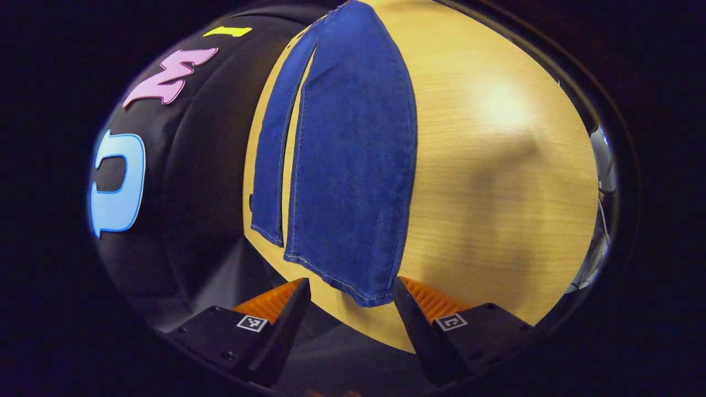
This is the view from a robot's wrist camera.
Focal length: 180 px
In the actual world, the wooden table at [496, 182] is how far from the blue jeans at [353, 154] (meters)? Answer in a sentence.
Between the wooden table at [496, 182] and the blue jeans at [353, 154], the distance is 0.130 meters.
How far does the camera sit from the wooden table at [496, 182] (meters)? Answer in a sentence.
The estimated depth of the wooden table at [496, 182] from the camera is 0.085 meters.
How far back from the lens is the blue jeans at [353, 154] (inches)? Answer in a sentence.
Measured from the camera, the blue jeans at [353, 154] is 6.6 inches away.
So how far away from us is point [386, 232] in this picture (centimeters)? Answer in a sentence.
Seen from the camera, point [386, 232] lies at a depth of 14.2 centimeters.
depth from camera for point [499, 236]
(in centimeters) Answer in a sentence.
The estimated depth of point [499, 236] from the camera is 8.4 centimeters.
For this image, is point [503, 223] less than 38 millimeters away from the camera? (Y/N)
N
